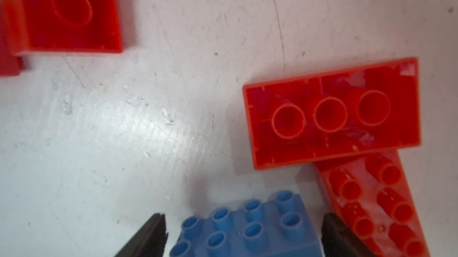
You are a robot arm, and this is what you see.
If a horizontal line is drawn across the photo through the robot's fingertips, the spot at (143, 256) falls below it.
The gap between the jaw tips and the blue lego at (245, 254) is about 1.2 centimetres.
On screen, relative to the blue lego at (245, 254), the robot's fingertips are higher.
